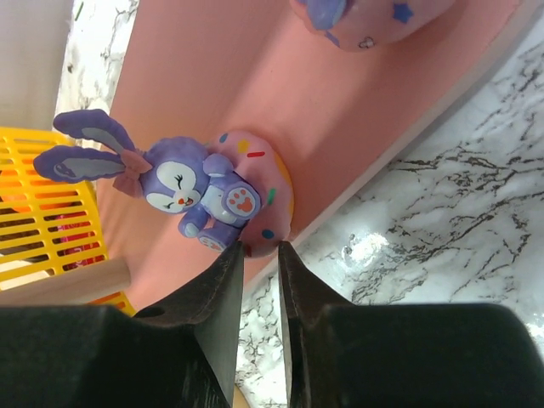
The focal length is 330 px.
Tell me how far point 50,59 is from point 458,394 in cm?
49.7

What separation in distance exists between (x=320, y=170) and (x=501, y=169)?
67 millimetres

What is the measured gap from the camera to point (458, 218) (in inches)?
5.27

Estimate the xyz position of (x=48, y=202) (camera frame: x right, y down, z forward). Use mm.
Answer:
(-239, -3, 348)

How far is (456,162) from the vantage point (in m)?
0.13

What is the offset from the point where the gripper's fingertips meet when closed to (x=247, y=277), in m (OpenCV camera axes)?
(-0.009, 0.021, 0.041)

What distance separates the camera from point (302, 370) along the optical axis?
0.06 metres

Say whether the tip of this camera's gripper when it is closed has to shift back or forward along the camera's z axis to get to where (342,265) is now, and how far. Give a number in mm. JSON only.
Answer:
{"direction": "forward", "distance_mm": 28}

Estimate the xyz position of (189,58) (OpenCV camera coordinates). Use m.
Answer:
(-0.047, -0.082, 0.185)

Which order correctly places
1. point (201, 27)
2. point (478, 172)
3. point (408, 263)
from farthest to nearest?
point (201, 27) > point (408, 263) > point (478, 172)

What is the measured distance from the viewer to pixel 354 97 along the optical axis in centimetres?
12.3

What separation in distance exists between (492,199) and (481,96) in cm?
3.8

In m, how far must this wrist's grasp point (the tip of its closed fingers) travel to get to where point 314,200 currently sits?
0.03

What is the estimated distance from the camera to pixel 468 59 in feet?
0.32

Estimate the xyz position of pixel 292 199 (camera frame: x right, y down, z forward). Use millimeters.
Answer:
(8, -3, 150)

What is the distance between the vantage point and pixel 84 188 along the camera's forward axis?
387 mm

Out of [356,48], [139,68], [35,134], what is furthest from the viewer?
[35,134]

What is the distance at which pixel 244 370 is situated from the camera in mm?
257

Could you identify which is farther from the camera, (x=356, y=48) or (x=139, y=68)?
(x=139, y=68)

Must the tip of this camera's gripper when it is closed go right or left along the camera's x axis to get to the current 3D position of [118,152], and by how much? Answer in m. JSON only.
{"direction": "left", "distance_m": 0.059}

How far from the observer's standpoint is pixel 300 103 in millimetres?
139

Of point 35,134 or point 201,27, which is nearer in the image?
point 201,27

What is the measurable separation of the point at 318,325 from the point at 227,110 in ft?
0.48

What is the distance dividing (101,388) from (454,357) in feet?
0.12

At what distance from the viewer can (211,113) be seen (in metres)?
0.18

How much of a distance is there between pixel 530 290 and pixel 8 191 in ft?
1.38
